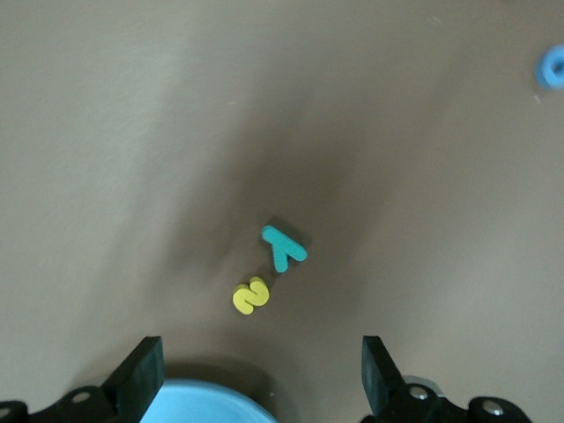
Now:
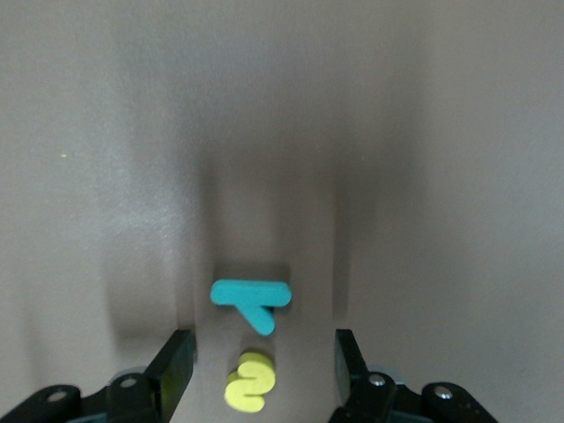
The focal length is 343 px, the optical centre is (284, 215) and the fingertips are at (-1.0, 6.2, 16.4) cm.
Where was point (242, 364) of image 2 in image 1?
[254, 282]
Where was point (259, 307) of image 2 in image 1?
[285, 254]
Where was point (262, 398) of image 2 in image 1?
[253, 307]
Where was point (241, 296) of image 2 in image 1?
[278, 242]
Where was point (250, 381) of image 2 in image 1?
[253, 294]
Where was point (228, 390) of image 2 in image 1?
[237, 293]
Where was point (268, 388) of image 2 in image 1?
[260, 303]
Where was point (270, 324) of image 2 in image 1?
[285, 267]
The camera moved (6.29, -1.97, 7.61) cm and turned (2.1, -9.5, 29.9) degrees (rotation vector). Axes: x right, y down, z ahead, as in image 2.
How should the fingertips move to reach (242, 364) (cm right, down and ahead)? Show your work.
Match in image 1: (254, 282)
Lens distortion: small
Without the rotation = (254, 282) rotated by (-2.1, 9.5, -29.9) degrees = (350, 287)
Shift in x = 350 − 242 = 108 px
Pixels from centre = 350 − 284 = 66 px
Depth = (focal length × move right − pixels from centre × move ahead) / shift = (343 × 6.29 − 66 × 7.61) / 108 = (2157.47 − 502.26) / 108 = 1655.21 / 108 = 15.3 cm
Right of the camera = (x − centre x) × depth / focal length = (242 − 284) × 15.3 / 343 = -1.9 cm
Down from the camera = (y − centre y) × depth / focal length = (364 − 215) × 15.3 / 343 = 6.6 cm
Offset = (right, down, depth) − fingertips = (-1.9, 6.6, 15.3) − (-1.0, 6.2, 16.4) = (-0.9, 0.4, -1.1) cm
Between the fingers? yes
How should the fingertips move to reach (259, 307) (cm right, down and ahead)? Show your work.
Match in image 1: (285, 254)
Lens distortion: small
Without the rotation = (285, 254) rotated by (-2.1, 9.5, -29.9) degrees = (363, 247)
Shift in x = 363 − 259 = 104 px
Pixels from centre = 363 − 284 = 79 px
Depth = (focal length × move right − pixels from centre × move ahead) / shift = (343 × 6.29 − 79 × 7.61) / 104 = (2157.47 − 601.19) / 104 = 1556.28 / 104 = 15.0 cm
Right of the camera = (x − centre x) × depth / focal length = (259 − 284) × 15.0 / 343 = -1.1 cm
Down from the camera = (y − centre y) × depth / focal length = (307 − 215) × 15.0 / 343 = 4.0 cm
Offset = (right, down, depth) − fingertips = (-1.1, 4.0, 15.0) − (-1.0, 6.2, 16.4) = (-0.1, -2.2, -1.4) cm
Between the fingers? no
